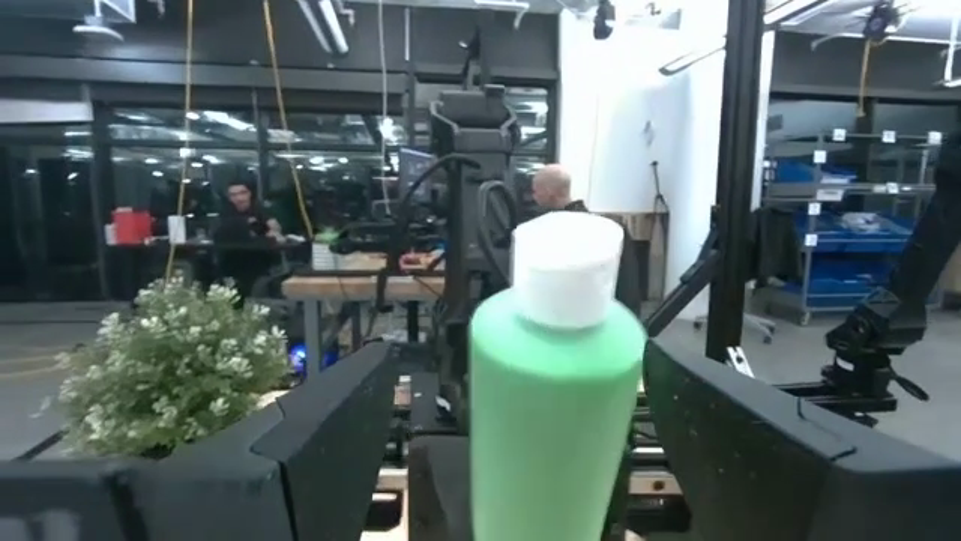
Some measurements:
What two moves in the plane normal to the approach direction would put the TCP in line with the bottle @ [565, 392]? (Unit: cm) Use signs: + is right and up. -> (0.7, -0.1)
